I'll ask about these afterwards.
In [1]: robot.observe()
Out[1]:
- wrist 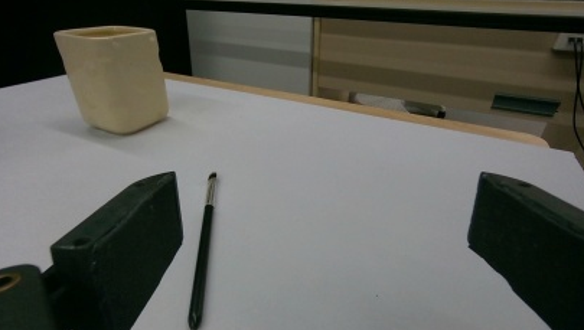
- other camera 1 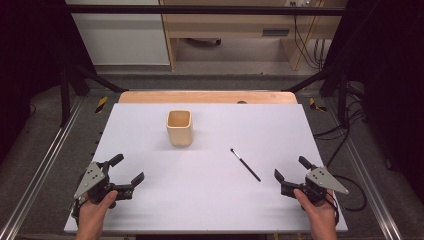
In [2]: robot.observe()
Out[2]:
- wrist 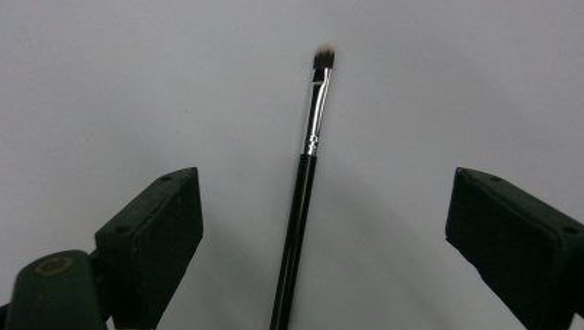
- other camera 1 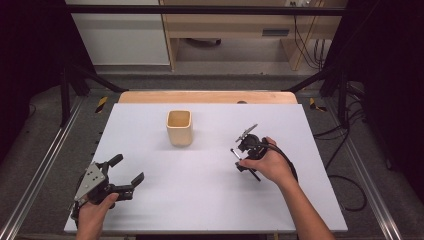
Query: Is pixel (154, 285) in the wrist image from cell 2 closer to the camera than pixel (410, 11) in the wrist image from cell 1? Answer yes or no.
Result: Yes.
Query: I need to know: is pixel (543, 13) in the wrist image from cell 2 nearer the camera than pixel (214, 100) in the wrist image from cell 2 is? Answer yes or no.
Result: No.
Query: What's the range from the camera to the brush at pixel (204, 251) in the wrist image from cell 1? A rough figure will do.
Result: 8 inches.
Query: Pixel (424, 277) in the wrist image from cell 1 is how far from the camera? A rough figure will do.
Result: 8 inches.
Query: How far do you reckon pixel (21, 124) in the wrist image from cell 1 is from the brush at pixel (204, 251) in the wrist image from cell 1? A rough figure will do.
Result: 14 inches.
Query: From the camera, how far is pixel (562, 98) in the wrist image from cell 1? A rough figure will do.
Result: 46 inches.
